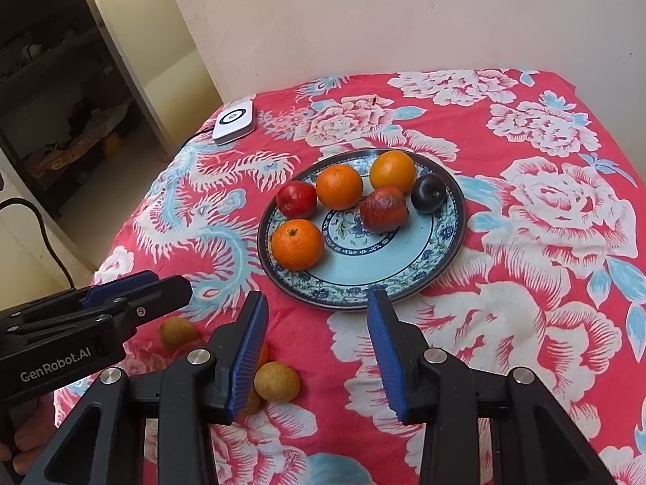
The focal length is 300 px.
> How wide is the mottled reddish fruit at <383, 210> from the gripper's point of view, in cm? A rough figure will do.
~3 centimetres
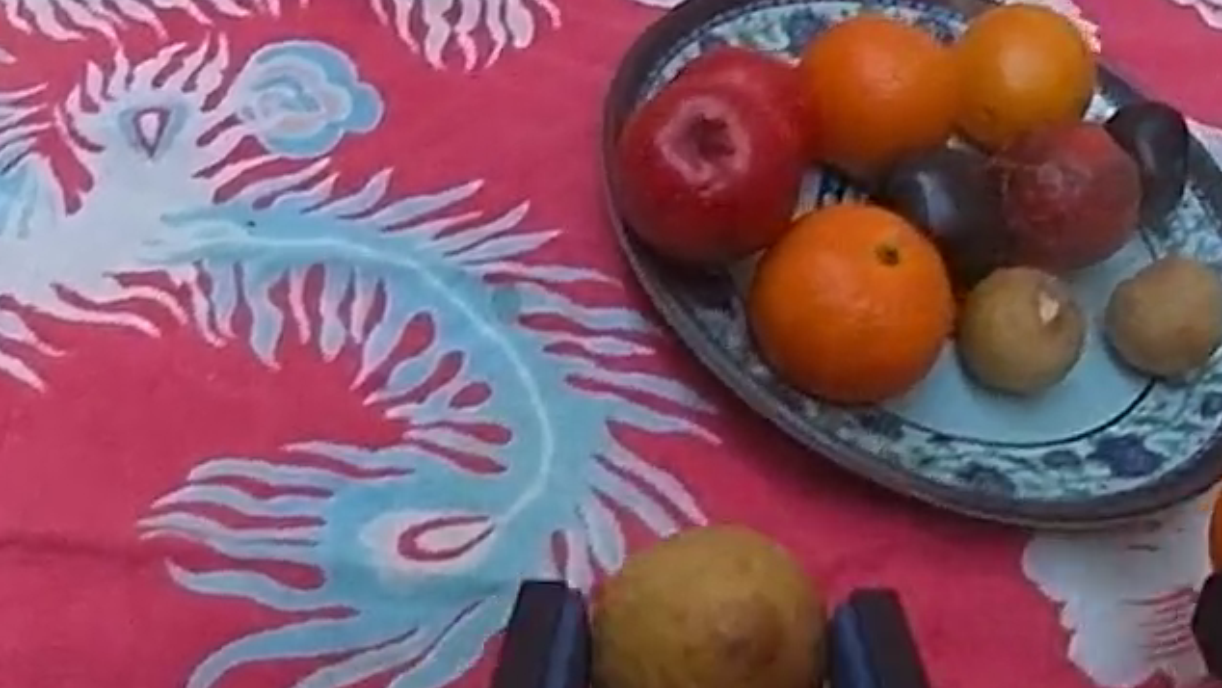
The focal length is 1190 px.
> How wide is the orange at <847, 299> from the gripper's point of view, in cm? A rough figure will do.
~3 centimetres
